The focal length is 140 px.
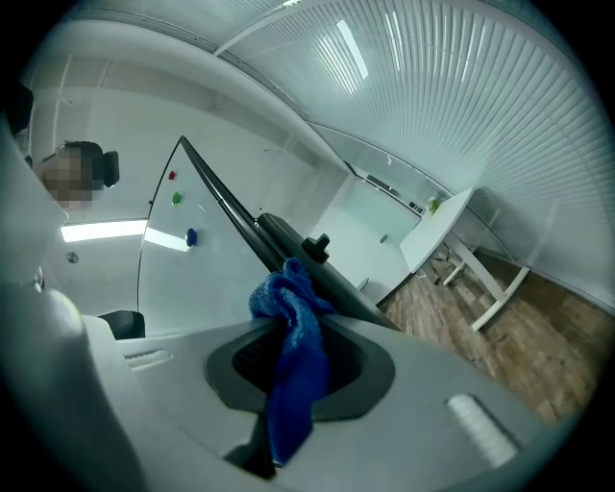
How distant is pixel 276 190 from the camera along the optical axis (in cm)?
281.3

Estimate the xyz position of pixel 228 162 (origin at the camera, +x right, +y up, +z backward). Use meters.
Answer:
(-1.133, 1.168, -1.825)

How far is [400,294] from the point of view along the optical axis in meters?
2.015

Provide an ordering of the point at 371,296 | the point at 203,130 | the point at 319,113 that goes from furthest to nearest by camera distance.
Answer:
the point at 371,296, the point at 203,130, the point at 319,113

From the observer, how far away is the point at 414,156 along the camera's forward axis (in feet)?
2.225

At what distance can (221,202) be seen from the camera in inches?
6.63

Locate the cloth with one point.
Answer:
[293, 356]

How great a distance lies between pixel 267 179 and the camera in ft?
8.164

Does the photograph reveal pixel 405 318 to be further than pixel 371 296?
No

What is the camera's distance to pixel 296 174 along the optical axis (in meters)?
2.871

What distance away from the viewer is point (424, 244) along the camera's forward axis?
29.12 inches

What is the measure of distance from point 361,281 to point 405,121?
8.158 feet

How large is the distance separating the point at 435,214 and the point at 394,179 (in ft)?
1.964

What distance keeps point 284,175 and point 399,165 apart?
7.245ft

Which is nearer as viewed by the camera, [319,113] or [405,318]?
[319,113]

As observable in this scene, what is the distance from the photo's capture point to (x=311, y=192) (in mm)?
3472

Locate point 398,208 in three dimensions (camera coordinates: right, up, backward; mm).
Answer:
(1506, 559, -2091)

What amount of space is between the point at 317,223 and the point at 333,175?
3.524ft
